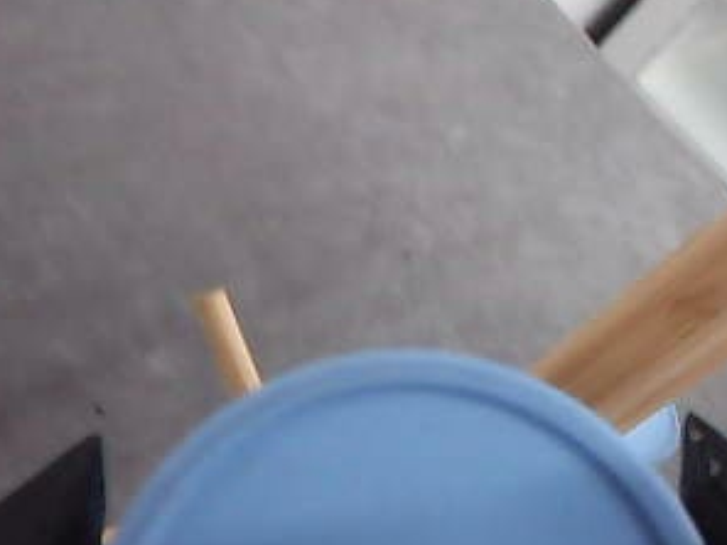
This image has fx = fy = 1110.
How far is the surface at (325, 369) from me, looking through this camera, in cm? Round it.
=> roughly 10 cm
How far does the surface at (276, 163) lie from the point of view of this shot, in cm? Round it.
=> roughly 66 cm
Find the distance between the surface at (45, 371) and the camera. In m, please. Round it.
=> roughly 0.50 m
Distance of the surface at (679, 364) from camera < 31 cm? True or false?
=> true
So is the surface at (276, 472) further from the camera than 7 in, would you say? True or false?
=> false
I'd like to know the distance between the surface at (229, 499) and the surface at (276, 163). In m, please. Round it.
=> roughly 0.57 m
